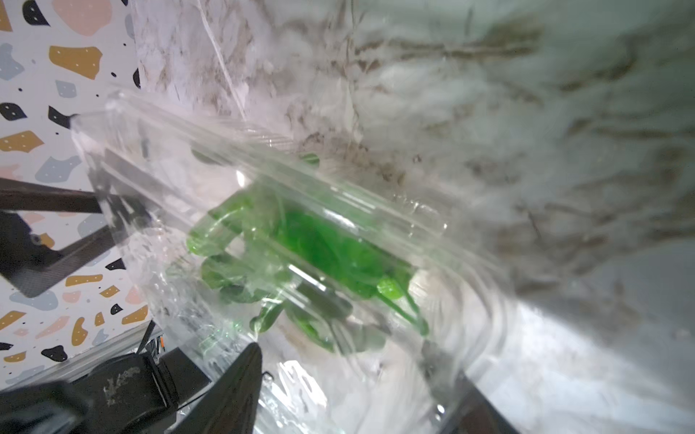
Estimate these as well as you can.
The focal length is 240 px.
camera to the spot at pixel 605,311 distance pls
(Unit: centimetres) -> 9
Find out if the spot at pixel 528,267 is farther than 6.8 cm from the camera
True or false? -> True
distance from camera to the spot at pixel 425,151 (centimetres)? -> 12
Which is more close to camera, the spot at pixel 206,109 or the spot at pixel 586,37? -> spot at pixel 586,37
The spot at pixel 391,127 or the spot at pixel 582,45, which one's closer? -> spot at pixel 582,45
